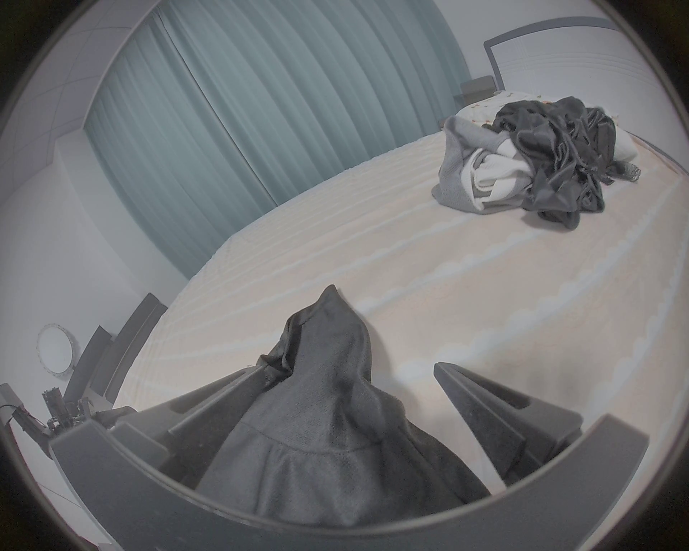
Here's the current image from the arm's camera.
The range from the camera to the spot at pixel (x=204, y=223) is 151.5 cm.
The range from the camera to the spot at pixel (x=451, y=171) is 22.2 cm.
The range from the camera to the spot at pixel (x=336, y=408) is 10.3 cm.
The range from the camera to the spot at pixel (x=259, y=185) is 131.3 cm.
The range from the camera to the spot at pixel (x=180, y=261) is 181.2 cm.
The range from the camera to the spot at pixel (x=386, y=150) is 115.6 cm.
